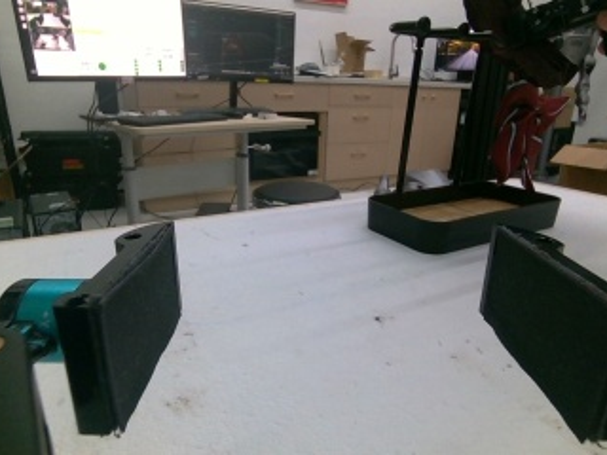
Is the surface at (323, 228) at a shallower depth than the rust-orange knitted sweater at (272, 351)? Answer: not in this picture
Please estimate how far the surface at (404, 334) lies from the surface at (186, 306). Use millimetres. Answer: 146 millimetres
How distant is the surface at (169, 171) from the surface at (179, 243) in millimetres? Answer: 852 millimetres
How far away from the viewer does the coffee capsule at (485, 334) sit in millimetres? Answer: not in the image
